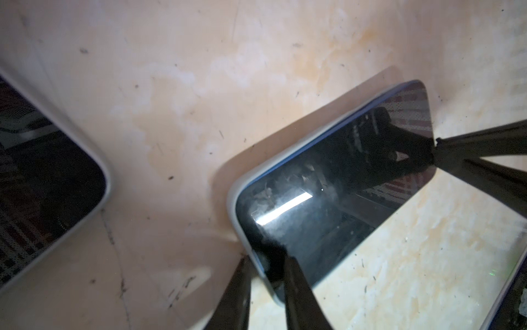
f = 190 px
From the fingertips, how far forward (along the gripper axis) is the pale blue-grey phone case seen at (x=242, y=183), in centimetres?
1.1 cm
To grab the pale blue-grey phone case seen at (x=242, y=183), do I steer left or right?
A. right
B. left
B
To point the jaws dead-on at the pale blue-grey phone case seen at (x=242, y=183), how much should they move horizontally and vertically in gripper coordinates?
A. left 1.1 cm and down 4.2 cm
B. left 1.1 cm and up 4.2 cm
B
